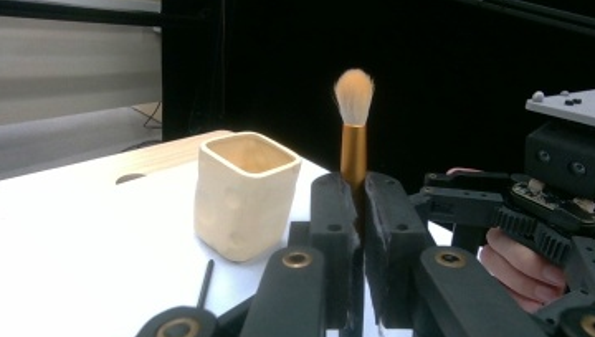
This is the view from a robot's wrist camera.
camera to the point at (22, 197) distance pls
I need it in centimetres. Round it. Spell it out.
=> Forty-three centimetres
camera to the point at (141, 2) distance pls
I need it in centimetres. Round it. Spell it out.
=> One hundred forty-six centimetres
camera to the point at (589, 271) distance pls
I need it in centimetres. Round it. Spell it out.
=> Fifteen centimetres
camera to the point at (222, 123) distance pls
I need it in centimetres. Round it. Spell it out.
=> One hundred fifty-two centimetres
